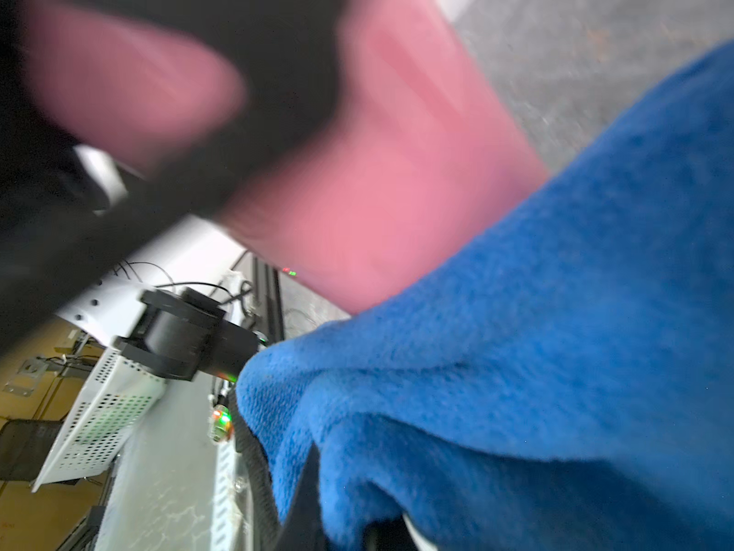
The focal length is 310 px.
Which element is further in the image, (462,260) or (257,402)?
(257,402)

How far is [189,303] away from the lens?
316 mm

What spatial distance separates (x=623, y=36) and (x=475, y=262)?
317 millimetres

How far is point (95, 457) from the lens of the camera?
598mm

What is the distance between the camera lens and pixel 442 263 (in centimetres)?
6.7

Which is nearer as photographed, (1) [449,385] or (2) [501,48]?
(1) [449,385]

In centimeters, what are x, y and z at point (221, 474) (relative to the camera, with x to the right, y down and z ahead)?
(-16.8, 21.3, 34.3)

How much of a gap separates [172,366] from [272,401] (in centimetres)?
26.9

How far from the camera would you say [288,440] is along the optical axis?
3.99 inches

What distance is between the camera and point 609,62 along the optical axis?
0.840 ft

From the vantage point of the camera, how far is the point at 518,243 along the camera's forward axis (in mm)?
60

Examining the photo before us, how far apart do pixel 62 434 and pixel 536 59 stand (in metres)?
1.090

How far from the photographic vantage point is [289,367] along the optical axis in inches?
3.78

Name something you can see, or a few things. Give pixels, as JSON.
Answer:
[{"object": "blue cloth", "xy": [579, 333]}]

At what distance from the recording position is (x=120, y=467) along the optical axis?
0.579 metres

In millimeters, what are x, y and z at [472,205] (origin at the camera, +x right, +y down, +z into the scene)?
(22, -14, 66)

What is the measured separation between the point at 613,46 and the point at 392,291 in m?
0.319

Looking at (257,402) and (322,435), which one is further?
(257,402)
